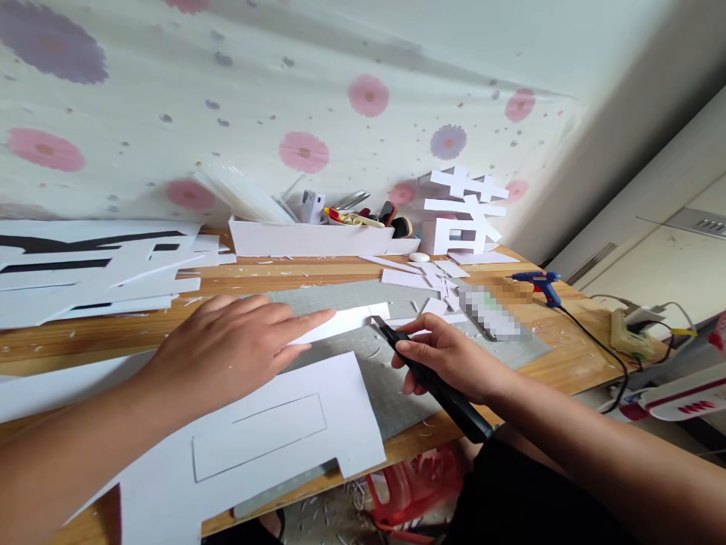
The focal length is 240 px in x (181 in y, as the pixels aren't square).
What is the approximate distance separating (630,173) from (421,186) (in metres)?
0.730

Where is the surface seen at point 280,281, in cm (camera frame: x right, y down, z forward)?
(-14.2, 2.1, 45.2)

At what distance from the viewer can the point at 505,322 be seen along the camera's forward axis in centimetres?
40.8

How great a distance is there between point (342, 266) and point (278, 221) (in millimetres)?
165

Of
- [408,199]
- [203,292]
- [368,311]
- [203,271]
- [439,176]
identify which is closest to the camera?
[368,311]

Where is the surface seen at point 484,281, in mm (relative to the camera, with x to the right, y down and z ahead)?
(296, 29, 536)

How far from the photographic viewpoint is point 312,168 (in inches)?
21.05

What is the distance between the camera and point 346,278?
479mm

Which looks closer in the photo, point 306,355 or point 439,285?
point 306,355

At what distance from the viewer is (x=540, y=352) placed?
1.141 ft

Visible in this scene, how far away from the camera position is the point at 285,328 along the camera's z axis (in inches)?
8.24

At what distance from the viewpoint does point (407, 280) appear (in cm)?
48.4

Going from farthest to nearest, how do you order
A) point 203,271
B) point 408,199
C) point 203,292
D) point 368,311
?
1. point 408,199
2. point 203,271
3. point 203,292
4. point 368,311

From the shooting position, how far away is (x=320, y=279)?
468 mm

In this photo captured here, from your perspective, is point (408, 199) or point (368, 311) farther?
point (408, 199)

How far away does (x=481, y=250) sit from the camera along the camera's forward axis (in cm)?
62.0

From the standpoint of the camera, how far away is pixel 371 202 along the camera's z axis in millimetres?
603

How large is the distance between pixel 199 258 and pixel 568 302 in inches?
30.13

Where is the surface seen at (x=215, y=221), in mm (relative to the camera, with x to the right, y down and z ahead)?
(-323, -154, 593)

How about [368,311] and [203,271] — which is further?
[203,271]

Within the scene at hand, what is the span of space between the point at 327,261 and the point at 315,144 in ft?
1.033

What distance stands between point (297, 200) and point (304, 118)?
0.203 meters

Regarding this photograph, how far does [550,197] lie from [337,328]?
0.888 meters
